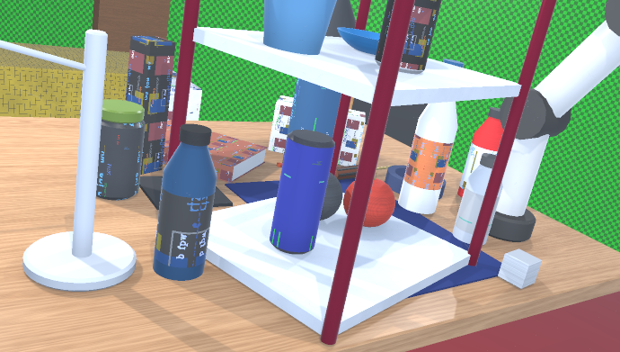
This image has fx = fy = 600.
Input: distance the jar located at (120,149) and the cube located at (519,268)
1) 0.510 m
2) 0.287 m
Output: 1) 0.510 m
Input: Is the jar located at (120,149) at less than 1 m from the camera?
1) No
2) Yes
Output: 2) Yes
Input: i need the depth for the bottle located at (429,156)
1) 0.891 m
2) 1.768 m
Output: 1) 0.891 m
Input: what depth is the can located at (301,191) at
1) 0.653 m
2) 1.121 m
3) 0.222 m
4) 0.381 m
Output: 1) 0.653 m
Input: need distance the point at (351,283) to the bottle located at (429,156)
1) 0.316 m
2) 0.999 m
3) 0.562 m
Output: 1) 0.316 m
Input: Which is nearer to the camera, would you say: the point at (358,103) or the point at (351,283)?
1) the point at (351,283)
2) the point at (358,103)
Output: 1) the point at (351,283)
